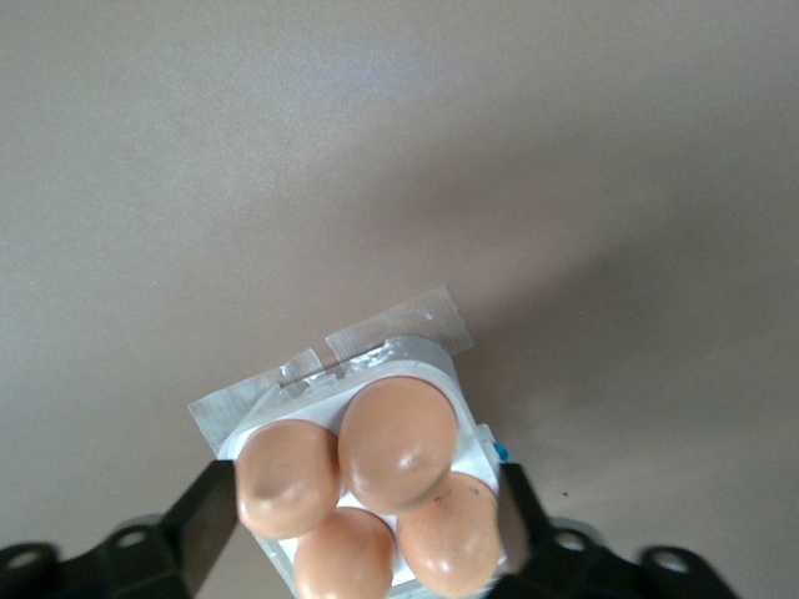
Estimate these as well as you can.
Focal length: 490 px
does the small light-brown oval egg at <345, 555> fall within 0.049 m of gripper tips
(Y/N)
Y
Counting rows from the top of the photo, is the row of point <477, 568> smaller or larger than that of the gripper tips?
larger
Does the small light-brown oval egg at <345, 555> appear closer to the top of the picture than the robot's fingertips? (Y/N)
N
